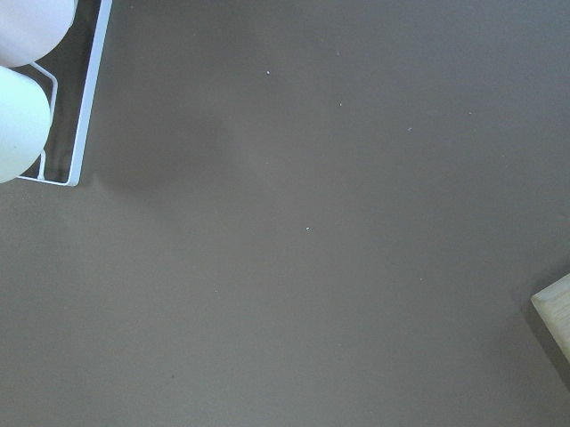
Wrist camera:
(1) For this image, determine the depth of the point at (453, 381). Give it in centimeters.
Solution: Close to 33.9 cm.
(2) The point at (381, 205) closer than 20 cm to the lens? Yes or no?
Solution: no
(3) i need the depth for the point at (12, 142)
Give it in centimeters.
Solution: I'd say 24.5 cm.
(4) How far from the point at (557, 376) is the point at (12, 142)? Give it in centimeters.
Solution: Just about 43.2 cm.
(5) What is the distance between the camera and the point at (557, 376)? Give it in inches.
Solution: I'd say 13.3 in.
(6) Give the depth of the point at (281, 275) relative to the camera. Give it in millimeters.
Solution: About 341 mm.
